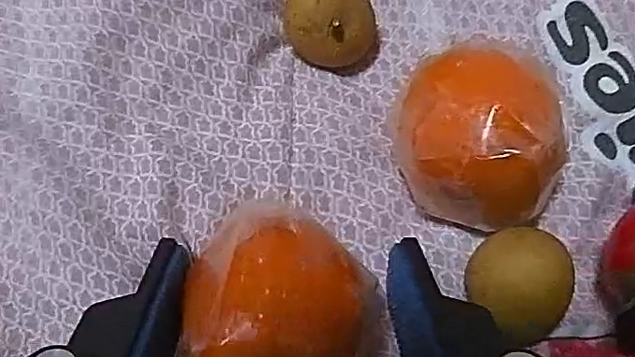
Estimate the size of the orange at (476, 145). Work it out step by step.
Physical size ≈ 4.0 cm
Endpoints: (448, 220), (512, 51)
Apparent size = sqrt((512 - 448)^2 + (220 - 51)^2) = 181 px
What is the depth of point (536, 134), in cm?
11.1
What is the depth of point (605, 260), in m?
0.115
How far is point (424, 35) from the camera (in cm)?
15.0
